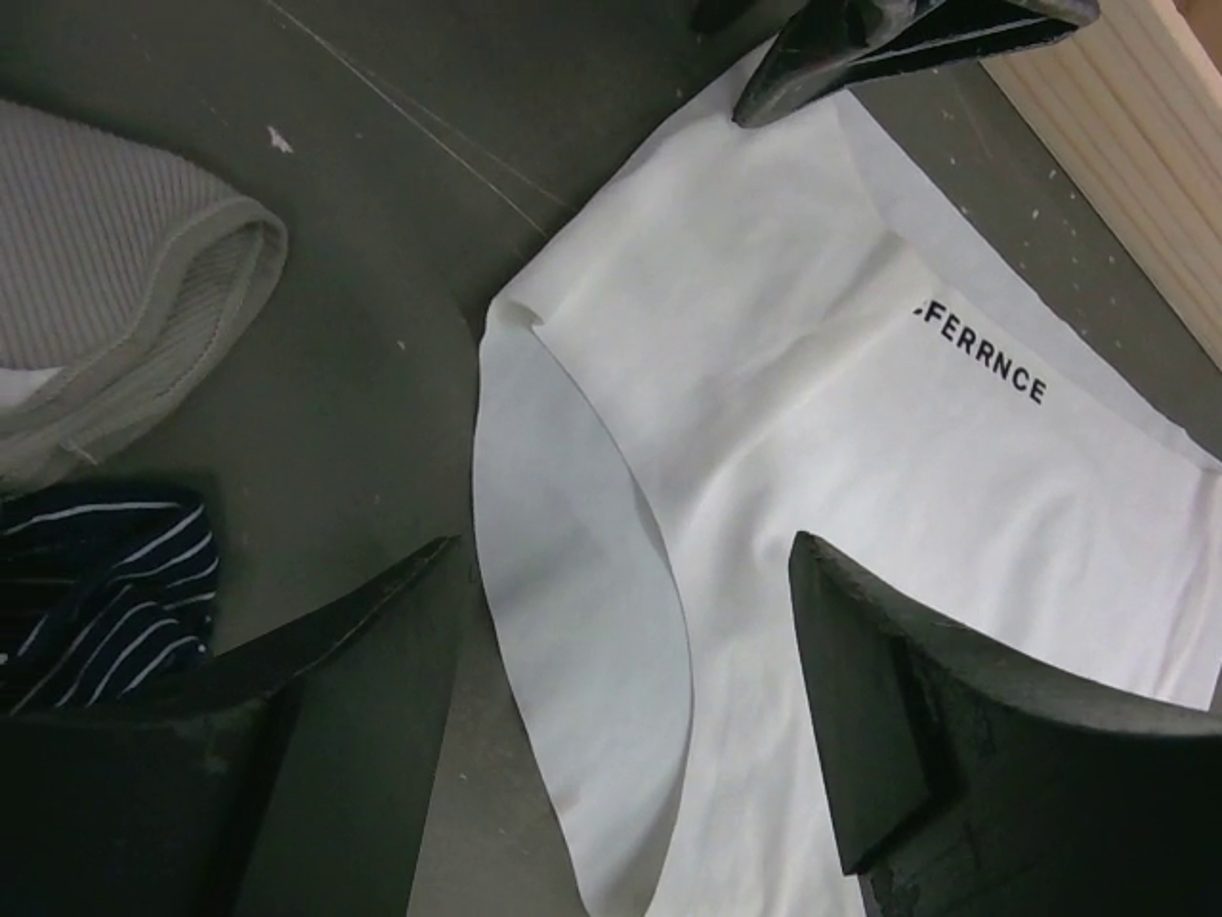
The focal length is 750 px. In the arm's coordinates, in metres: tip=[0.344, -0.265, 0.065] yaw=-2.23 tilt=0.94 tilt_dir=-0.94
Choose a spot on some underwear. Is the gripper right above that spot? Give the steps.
Underwear: pixel (119, 597)
Spot straight below the gripper: (563, 536)
Gap right in the image: about -0.095 m
Gap up in the image: about -0.008 m
Image right, in the arm's axes = (cos(yaw), sin(yaw)) = (cos(-2.23), sin(-2.23)) = (-0.612, -0.790)
Image up, in the arm's axes = (-sin(yaw), cos(yaw)) = (0.790, -0.612)
Move = gap right * image right + gap up * image up = -0.095 * (-0.612, -0.790) + (-0.008) * (0.790, -0.612) = (0.052, 0.080) m
Target = tip + move = (0.344, -0.265) + (0.052, 0.080) = (0.396, -0.185) m
Distance to move = sqrt(0.052^2 + 0.080^2) = 0.095 m
Lined up (within 0.02 m)? 0.095 >= 0.02, so no
